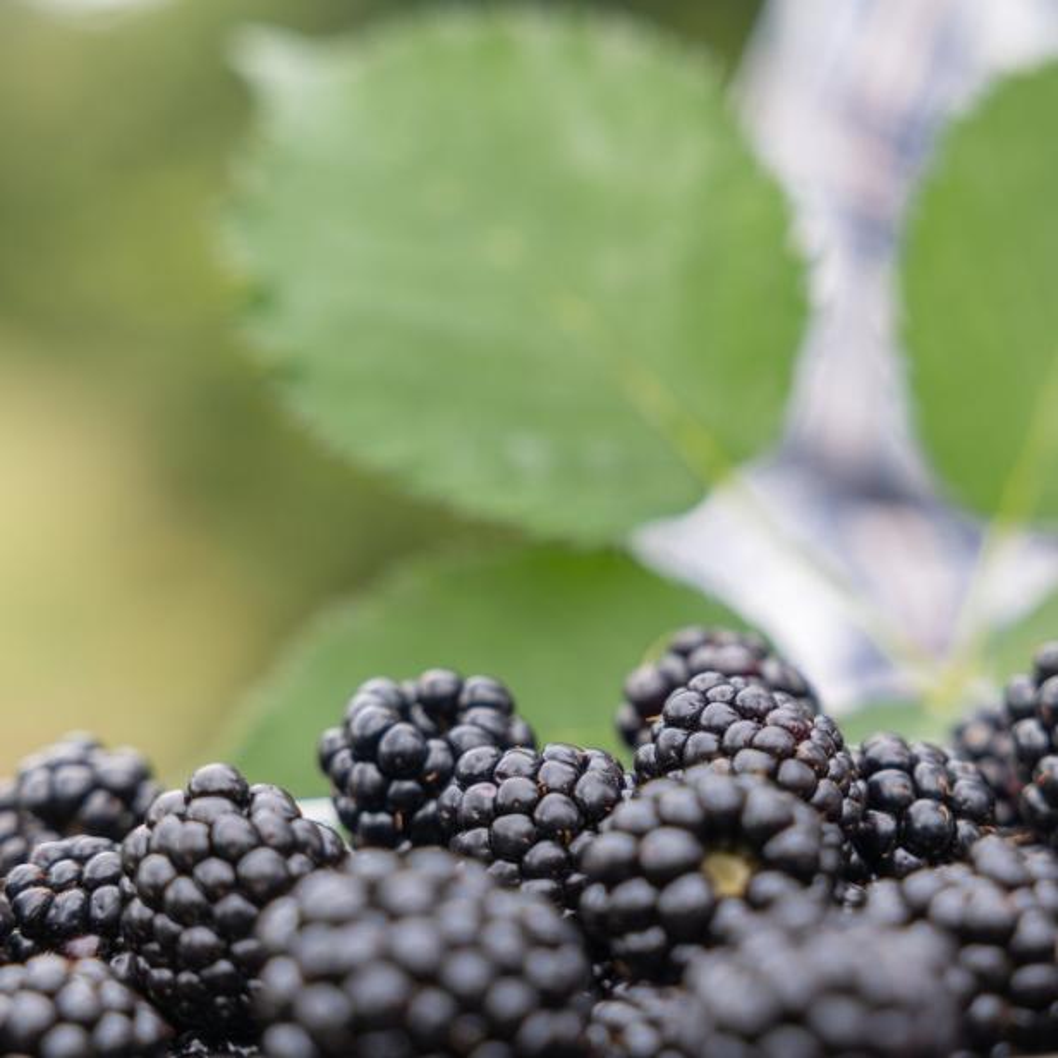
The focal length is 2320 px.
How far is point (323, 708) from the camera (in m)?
0.33
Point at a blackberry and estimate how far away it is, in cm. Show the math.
Position in the image: (825, 995)
Edge pixels: (691, 995), (948, 991)
Size in pixels = sqrt((948 - 691)**2 + (995 - 991)**2) = 257 px
Physical size ~ 2.1 cm
Depth = focal length * physical size / size in pixels = 2320 * 2.1 / 257 = 19.0 cm
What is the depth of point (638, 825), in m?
0.21
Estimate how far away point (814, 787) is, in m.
0.22
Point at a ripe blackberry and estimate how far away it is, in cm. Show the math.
Position in the image: (212, 892)
Edge pixels: (174, 1022), (246, 782)
Size in pixels = sqrt((246 - 174)**2 + (1022 - 782)**2) = 251 px
Physical size ~ 2.4 cm
Depth = focal length * physical size / size in pixels = 2320 * 2.4 / 251 = 22.2 cm
